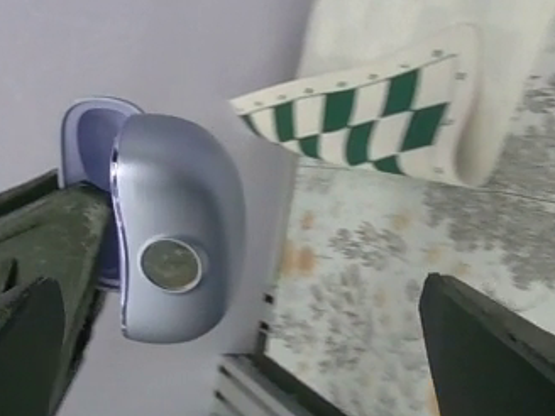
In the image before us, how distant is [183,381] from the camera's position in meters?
0.813

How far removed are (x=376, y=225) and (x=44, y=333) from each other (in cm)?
47.8

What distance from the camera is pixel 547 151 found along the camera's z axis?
456 millimetres

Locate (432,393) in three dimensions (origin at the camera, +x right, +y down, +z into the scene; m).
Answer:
(0.109, 0.131, 0.522)

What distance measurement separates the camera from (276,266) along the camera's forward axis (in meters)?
0.738

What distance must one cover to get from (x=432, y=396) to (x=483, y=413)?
0.428 m

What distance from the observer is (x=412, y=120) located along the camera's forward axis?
1.798ft

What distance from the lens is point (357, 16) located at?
650mm

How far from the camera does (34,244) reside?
0.203m

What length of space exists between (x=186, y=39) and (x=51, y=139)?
171 millimetres

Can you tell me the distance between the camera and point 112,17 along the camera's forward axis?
27.79 inches

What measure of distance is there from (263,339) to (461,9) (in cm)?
40.3

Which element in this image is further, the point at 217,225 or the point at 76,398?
the point at 76,398

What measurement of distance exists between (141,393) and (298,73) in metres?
0.381

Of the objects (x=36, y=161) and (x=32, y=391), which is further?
(x=36, y=161)

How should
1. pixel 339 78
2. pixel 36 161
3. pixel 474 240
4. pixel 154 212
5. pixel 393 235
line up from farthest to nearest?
pixel 36 161 > pixel 339 78 > pixel 393 235 > pixel 474 240 > pixel 154 212

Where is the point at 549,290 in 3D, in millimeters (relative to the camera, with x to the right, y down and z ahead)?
(162, 49, 444)

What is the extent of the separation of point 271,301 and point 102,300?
0.533 meters

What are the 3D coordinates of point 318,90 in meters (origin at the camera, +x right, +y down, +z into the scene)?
(0.036, -0.105, 0.655)

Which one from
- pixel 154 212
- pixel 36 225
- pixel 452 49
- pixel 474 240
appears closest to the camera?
pixel 154 212

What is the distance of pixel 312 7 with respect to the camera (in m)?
0.806

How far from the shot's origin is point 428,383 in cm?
52.6

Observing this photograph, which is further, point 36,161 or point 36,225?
point 36,161
